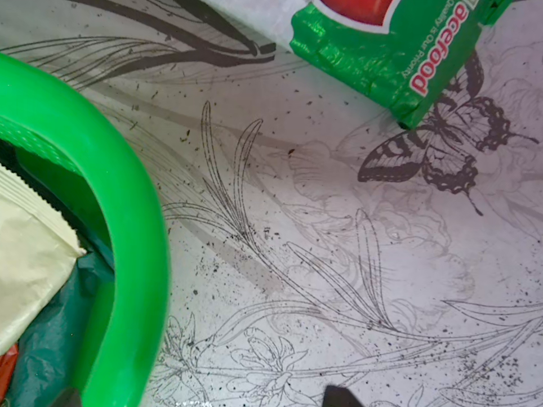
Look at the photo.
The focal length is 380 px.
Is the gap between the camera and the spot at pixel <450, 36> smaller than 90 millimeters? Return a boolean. False
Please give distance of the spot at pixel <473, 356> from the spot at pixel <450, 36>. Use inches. That's roughly 6.1 inches.
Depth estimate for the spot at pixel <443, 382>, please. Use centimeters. I'd say 22.6 centimeters.
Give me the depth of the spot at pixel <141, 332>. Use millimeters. That's 114 millimeters.
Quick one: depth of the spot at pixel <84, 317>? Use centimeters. Close to 17.2 centimeters.
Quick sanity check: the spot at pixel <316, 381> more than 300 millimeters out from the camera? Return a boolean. False
